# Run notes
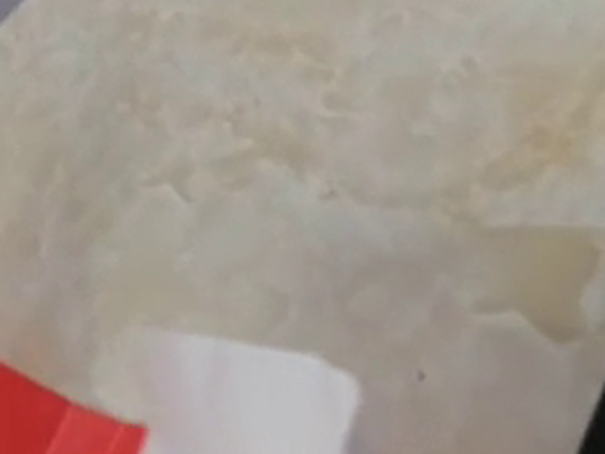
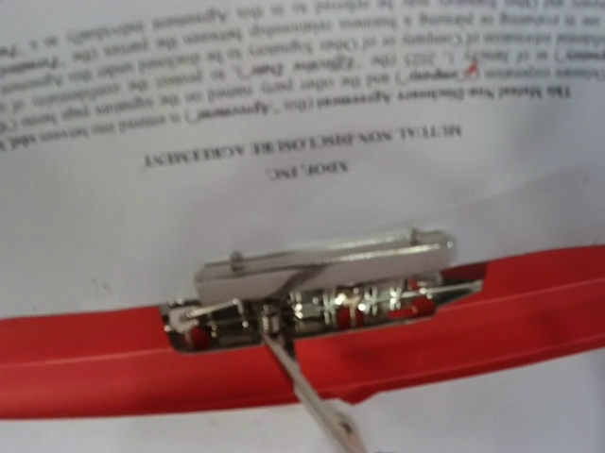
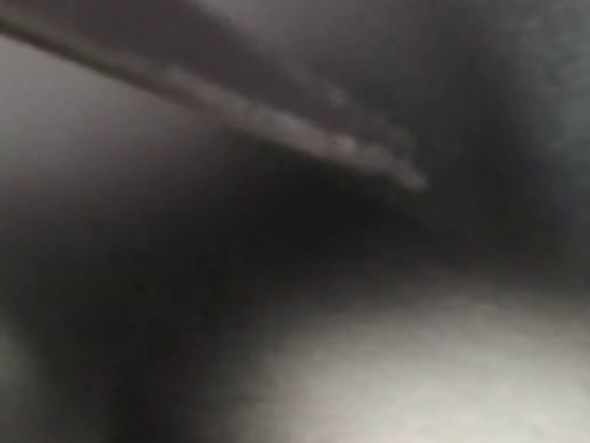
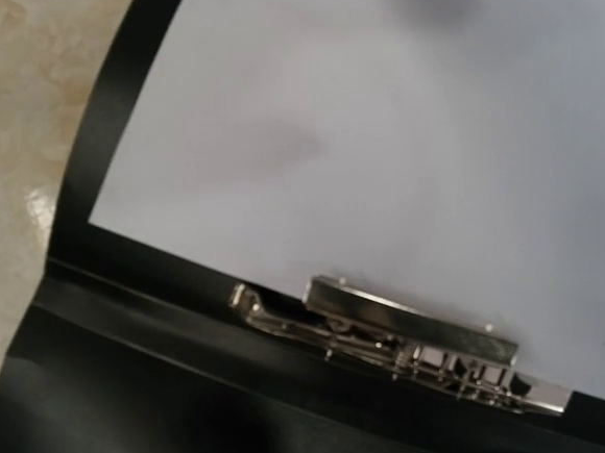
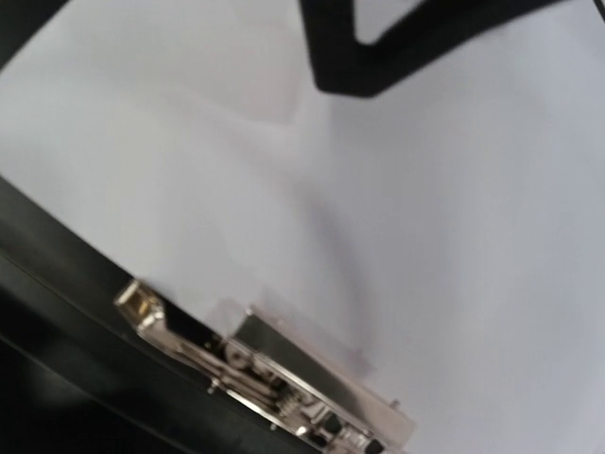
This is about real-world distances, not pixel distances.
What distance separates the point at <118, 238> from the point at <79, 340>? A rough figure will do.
31mm

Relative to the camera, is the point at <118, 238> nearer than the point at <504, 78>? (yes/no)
yes

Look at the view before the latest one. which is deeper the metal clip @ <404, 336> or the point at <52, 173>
the point at <52, 173>

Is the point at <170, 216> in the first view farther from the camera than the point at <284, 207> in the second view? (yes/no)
yes

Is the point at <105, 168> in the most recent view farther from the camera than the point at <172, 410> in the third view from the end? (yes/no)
no

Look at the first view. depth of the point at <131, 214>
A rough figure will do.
387mm

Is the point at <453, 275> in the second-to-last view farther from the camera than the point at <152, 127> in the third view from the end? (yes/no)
no

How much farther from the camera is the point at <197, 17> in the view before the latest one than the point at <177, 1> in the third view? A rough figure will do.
80mm

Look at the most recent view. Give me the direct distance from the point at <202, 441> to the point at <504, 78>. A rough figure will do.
173mm

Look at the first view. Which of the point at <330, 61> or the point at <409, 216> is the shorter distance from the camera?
the point at <409, 216>

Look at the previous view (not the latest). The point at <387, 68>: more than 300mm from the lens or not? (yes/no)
no

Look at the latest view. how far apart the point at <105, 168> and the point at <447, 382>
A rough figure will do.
149mm

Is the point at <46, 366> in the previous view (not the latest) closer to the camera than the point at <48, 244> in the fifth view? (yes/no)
no

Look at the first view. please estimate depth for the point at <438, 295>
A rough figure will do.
288mm

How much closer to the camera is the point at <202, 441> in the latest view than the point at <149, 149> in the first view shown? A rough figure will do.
256mm

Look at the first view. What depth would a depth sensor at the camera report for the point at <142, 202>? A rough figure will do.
386mm

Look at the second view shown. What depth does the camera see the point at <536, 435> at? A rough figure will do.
145mm

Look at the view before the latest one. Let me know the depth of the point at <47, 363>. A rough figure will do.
189mm

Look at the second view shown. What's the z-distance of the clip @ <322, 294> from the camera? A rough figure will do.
138mm

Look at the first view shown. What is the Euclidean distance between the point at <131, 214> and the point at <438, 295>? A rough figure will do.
135mm

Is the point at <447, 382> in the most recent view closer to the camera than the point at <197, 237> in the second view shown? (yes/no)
no

